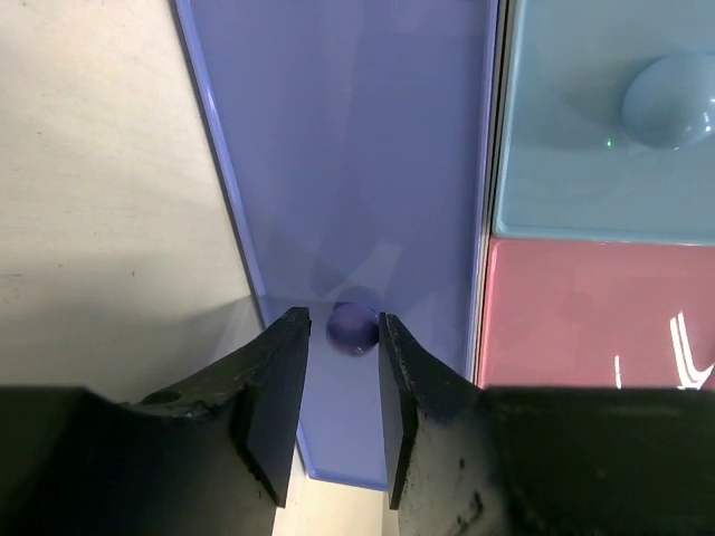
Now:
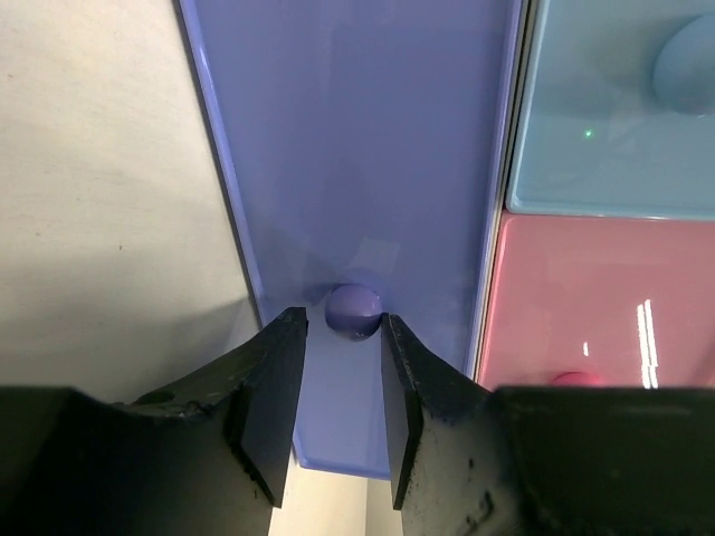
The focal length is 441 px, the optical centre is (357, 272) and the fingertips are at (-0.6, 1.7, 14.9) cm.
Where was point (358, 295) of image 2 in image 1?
[358, 312]
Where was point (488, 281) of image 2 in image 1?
[481, 296]
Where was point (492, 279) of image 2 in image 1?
[484, 296]
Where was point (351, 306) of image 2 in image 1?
[352, 322]
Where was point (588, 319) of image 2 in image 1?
[589, 336]
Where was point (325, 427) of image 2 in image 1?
[332, 441]
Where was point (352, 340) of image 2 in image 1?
[353, 355]
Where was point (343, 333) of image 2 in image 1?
[344, 349]
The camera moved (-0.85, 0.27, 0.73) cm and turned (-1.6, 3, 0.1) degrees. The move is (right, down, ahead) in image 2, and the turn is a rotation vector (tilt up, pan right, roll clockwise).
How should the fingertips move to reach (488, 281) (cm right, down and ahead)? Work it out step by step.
In image 1: (481, 296)
Lens distortion: small
Corrected for the turn = (481, 296) rotated by (1.6, -3, -0.1) degrees = (456, 283)
Shift in x = 456 - 488 = -32 px
Pixels from centre = 456 - 357 = 99 px
Depth = (focal length * move right - pixels from centre * move ahead) / shift = (441 * (-0.85) - 99 * 0.73) / (-32) = (-374.85 - 72.27) / (-32) = -447.12 / (-32) = 14.0 cm
Right of the camera = (x - centre x) * depth / focal length = (488 - 357) * 14.0 / 441 = 4.2 cm
Down from the camera = (y - centre y) * depth / focal length = (281 - 272) * 14.0 / 441 = 0.3 cm
Offset = (right, down, depth) - fingertips = (4.2, 0.3, 14.0) - (-0.6, 1.7, 14.9) = (4.8, -1.4, -0.9) cm
Is that point where the fingertips would close? maybe
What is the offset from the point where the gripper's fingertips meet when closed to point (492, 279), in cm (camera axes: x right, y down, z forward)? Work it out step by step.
In image 1: (484, 296)
Lens distortion: small
Corrected for the turn = (484, 296) rotated by (1.6, -3, -0.1) degrees = (459, 283)
Shift in x = 459 - 492 = -33 px
Pixels from centre = 459 - 357 = 102 px
Depth = (focal length * move right - pixels from centre * move ahead) / shift = (441 * (-0.85) - 102 * 0.73) / (-33) = (-374.85 - 74.46) / (-33) = -449.31 / (-33) = 13.6 cm
Right of the camera = (x - centre x) * depth / focal length = (492 - 357) * 13.6 / 441 = 4.2 cm
Down from the camera = (y - centre y) * depth / focal length = (279 - 272) * 13.6 / 441 = 0.2 cm
Offset = (right, down, depth) - fingertips = (4.2, 0.2, 13.6) - (-0.6, 1.7, 14.9) = (4.8, -1.5, -1.3) cm
Is that point where the fingertips would close? no
